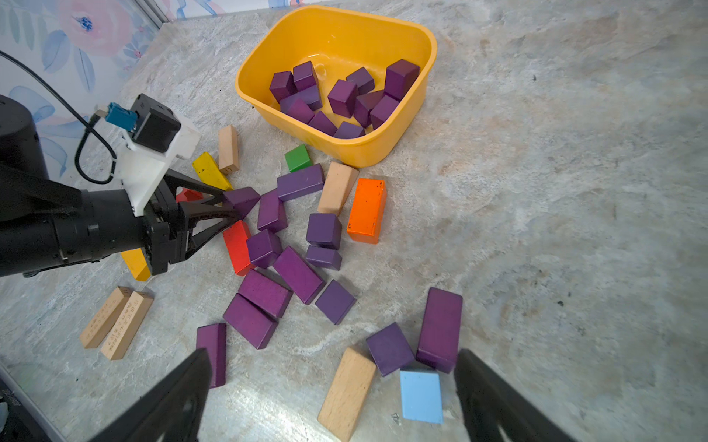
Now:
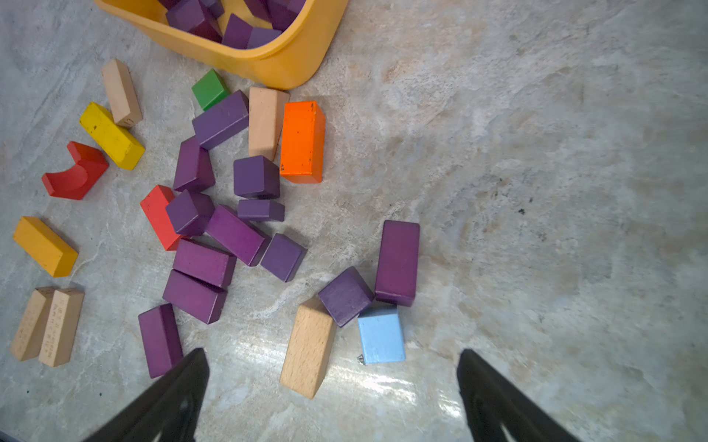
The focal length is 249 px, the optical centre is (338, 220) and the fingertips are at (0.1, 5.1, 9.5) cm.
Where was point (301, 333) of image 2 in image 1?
[345, 374]
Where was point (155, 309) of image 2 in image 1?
[213, 326]
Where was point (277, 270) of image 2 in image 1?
[329, 312]
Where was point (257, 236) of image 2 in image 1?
[316, 278]
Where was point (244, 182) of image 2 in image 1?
[315, 232]
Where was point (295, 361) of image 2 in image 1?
[335, 401]
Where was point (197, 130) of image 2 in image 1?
[279, 185]
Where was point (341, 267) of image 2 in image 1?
[385, 322]
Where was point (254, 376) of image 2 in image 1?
[288, 412]
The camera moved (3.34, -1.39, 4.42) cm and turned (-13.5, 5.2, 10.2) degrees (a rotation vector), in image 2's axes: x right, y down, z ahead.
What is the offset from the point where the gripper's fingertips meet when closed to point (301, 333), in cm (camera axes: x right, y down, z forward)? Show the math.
In image 1: (345, 374)
Lens distortion: small
Without the rotation = (345, 374) rotated by (13.5, -5.2, -10.2) degrees = (342, 301)
Shift in x = 342 - 301 = 41 px
Pixels from centre = 342 - 338 = 4 px
Depth = (focal length * move right - pixels from centre * move ahead) / shift = (249 * 3.34 - 4 * 4.42) / 41 = (831.66 - 17.68) / 41 = 813.98 / 41 = 19.9 cm
Right of the camera: about -2.9 cm
Down from the camera: about 8.4 cm
From the fingertips = (right, down, depth) - fingertips = (-2.9, 8.4, 19.9) - (0.1, 5.1, 9.5) = (-3.0, 3.3, 10.4) cm
If I closed now, would that point be between the fingertips? no
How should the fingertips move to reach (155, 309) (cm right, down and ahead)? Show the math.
In image 1: (213, 326)
Lens distortion: small
Without the rotation = (213, 326) rotated by (13.5, -5.2, -10.2) degrees = (210, 286)
Shift in x = 210 - 155 = 55 px
Pixels from centre = 210 - 338 = -128 px
Depth = (focal length * move right - pixels from centre * move ahead) / shift = (249 * 3.34 - (-128) * 4.42) / 55 = (831.66 - (-565.76)) / 55 = 1397.42 / 55 = 25.4 cm
Right of the camera: about -18.5 cm
Down from the camera: about 8.5 cm
From the fingertips = (right, down, depth) - fingertips = (-18.5, 8.5, 25.4) - (0.1, 5.1, 9.5) = (-18.6, 3.4, 15.9) cm
If I closed now, would that point be between the fingertips? no
